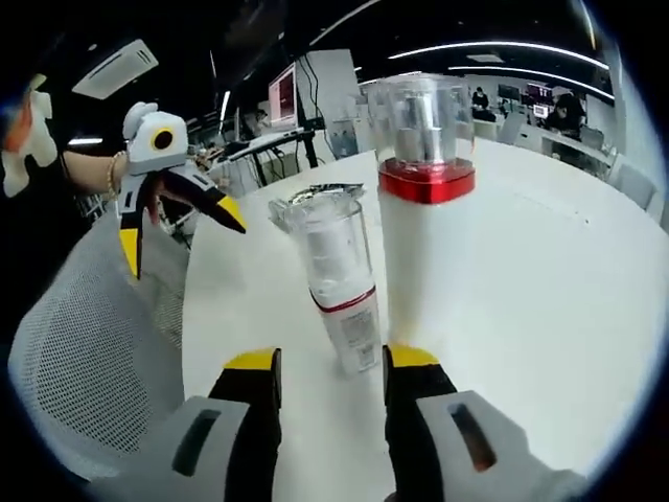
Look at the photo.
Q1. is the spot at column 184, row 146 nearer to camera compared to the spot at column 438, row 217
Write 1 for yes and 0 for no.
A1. 0

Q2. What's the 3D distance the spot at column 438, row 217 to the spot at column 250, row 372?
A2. 0.098 metres

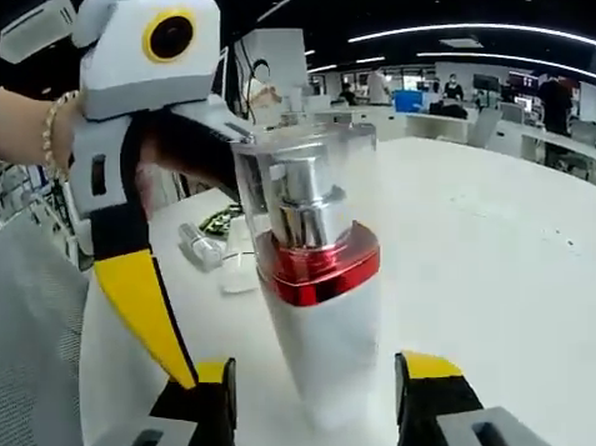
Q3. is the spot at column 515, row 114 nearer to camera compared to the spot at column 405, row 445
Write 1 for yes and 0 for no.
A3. 0

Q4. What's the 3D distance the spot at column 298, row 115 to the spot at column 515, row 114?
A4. 3.296 metres

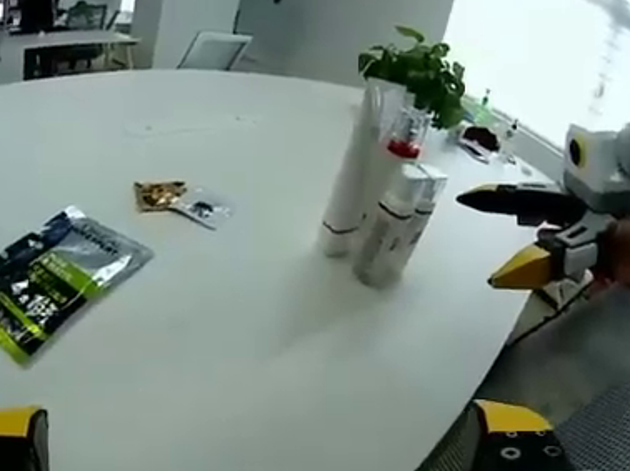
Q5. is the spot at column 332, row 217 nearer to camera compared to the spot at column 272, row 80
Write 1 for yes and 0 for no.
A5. 1

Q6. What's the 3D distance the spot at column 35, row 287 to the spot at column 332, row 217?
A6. 0.284 metres

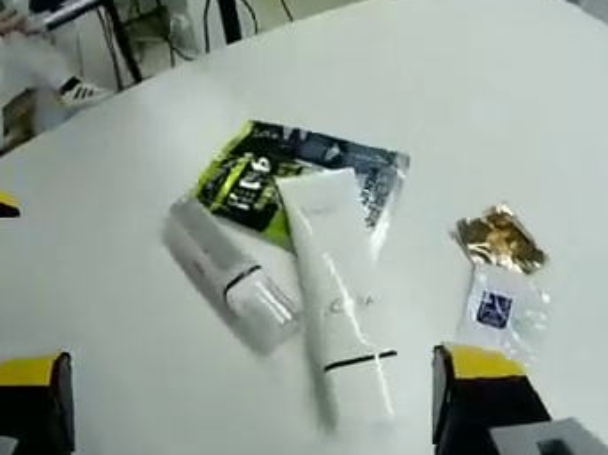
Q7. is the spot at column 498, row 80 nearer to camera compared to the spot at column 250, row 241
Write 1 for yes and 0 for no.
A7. 0

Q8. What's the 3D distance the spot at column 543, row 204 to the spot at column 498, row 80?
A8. 0.200 metres

